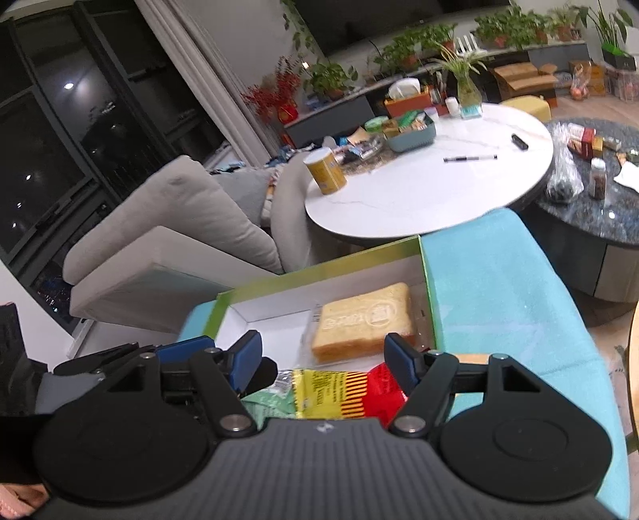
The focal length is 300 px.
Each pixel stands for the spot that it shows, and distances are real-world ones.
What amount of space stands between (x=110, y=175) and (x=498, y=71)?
2.417 m

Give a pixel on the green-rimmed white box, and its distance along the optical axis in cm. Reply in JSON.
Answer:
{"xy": [319, 272], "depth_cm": 33.5}

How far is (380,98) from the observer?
1.884 metres

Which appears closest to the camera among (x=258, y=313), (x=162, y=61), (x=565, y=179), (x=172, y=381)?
(x=172, y=381)

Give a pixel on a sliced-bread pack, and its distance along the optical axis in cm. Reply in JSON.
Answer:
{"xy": [363, 320], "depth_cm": 29.2}

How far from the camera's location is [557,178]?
48.4 cm

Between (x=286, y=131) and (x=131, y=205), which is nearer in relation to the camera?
(x=131, y=205)

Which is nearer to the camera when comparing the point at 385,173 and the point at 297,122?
the point at 385,173

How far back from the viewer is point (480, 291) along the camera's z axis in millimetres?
278

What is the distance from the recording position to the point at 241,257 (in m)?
0.633

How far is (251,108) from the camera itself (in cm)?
207.9

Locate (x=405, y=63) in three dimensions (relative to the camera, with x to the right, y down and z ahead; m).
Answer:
(0.585, -1.411, 1.660)

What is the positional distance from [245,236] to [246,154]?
1.717 m

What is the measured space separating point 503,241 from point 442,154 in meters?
0.489

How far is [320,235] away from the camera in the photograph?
0.894 meters

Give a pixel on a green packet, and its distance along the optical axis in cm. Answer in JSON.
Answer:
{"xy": [267, 400], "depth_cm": 25.5}

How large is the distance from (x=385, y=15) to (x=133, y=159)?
1.941 m

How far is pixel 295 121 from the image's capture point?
2063 millimetres

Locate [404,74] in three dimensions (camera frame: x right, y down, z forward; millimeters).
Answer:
(585, -1353, 1727)

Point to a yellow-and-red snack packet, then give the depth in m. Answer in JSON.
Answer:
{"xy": [335, 388], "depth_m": 0.237}

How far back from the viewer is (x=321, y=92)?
6.344 ft
